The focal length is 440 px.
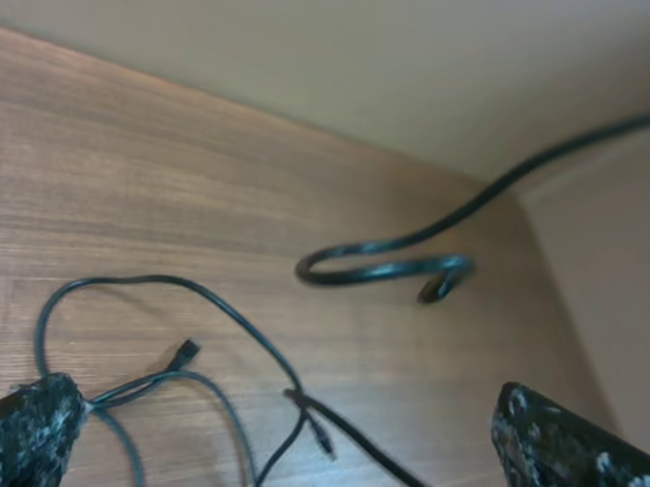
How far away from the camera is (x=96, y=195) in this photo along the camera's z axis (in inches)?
16.32

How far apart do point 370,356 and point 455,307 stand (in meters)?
0.21

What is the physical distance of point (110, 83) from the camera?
482 mm

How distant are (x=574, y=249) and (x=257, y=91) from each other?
724mm

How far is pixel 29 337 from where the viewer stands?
0.33 meters

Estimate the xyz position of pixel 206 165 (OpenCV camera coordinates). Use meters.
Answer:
(-0.142, -0.093, 0.515)

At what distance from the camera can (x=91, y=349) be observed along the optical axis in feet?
1.15

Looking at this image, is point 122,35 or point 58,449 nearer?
point 58,449

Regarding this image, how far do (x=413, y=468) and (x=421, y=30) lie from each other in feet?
1.74

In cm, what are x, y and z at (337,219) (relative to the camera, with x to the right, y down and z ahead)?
(1.6, -3.3, 61.5)

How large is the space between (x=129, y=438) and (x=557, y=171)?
3.087 ft

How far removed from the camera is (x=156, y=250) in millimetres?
428

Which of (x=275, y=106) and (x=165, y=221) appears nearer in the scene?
(x=165, y=221)

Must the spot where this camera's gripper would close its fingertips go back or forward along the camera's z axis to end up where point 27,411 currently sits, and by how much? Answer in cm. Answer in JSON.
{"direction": "back", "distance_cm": 2.2}

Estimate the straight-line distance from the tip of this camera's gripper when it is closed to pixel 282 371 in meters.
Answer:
0.38

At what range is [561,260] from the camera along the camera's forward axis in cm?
95.0

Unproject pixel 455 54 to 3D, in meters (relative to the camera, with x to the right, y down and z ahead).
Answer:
(0.177, -0.258, 0.611)

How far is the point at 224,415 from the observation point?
39.7 centimetres

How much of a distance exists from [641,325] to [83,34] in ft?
3.25

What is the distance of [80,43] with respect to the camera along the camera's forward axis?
1.552 feet

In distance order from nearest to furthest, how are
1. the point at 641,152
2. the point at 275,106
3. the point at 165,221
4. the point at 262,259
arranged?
the point at 165,221, the point at 262,259, the point at 275,106, the point at 641,152

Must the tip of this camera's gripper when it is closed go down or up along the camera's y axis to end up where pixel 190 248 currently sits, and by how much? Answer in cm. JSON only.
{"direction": "up", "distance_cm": 2.9}

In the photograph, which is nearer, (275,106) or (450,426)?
(450,426)

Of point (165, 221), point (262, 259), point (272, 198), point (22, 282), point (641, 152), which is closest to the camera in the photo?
point (22, 282)

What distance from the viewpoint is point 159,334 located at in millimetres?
393

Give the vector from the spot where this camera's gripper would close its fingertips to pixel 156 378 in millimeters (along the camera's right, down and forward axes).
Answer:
(-139, 84, 277)

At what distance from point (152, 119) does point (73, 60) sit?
10.3 cm
